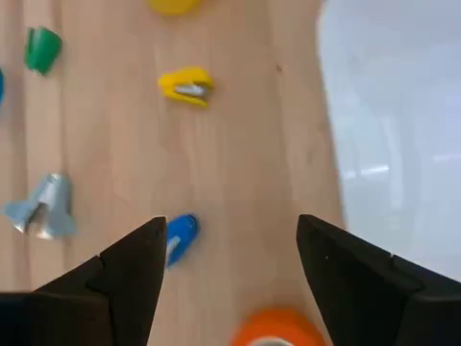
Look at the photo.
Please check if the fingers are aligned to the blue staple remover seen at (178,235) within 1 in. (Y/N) N.
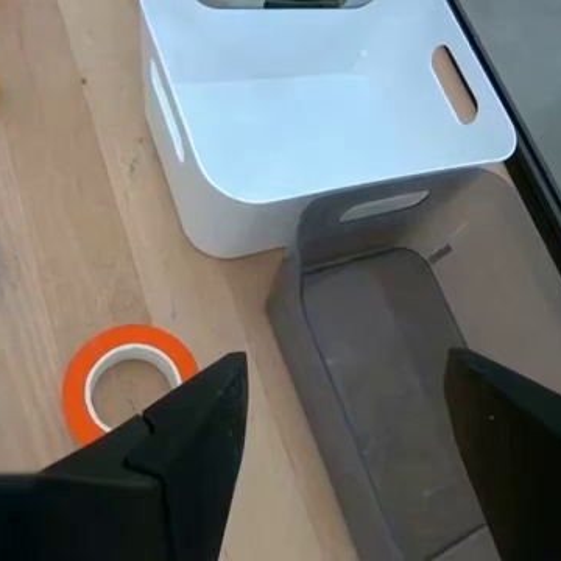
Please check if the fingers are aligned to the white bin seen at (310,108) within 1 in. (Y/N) N.
